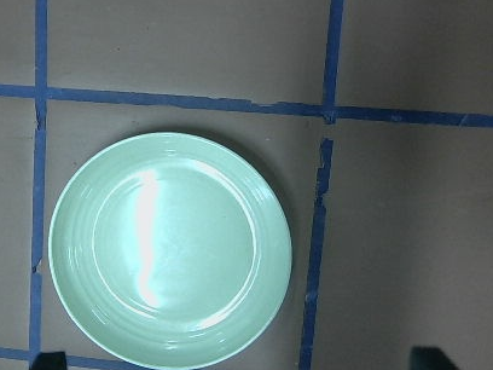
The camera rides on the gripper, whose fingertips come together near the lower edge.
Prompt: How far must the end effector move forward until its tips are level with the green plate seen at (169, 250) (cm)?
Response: 31.9

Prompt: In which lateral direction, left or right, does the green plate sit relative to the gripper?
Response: left

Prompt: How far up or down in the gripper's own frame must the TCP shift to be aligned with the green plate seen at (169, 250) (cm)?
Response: 5.4 down

